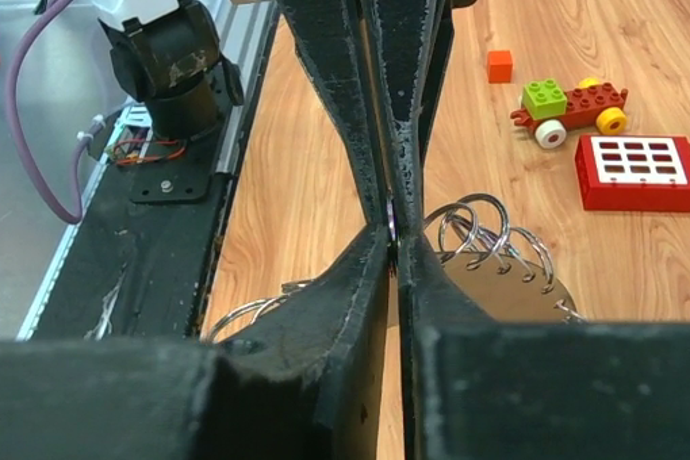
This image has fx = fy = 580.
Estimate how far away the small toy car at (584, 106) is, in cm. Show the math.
True size: about 11.5 cm
Edge pixels: (513, 122), (626, 97)
Size in pixels = sqrt((626 - 513)^2 + (122 - 97)^2) = 116 px
Depth = focal length * true size / size in pixels = 580 * 11.5 / 116 = 57.5 cm
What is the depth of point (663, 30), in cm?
69.5
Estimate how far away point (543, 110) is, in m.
0.547
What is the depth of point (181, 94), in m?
0.531
